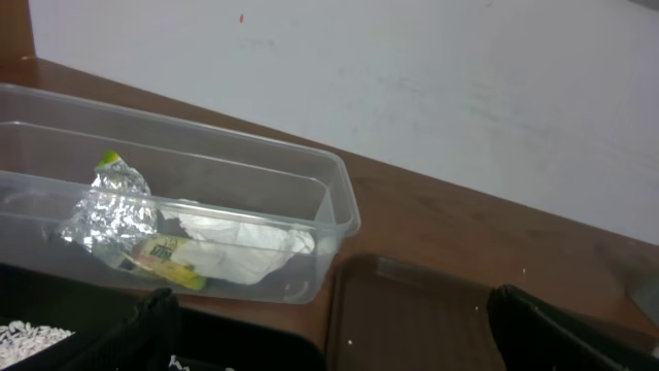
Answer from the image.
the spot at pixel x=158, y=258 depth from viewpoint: 0.27 meters.
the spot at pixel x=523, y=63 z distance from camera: 0.53 meters.
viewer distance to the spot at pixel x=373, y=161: 0.62 meters.
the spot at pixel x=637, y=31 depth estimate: 0.50 meters.
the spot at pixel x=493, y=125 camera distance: 0.58 meters.
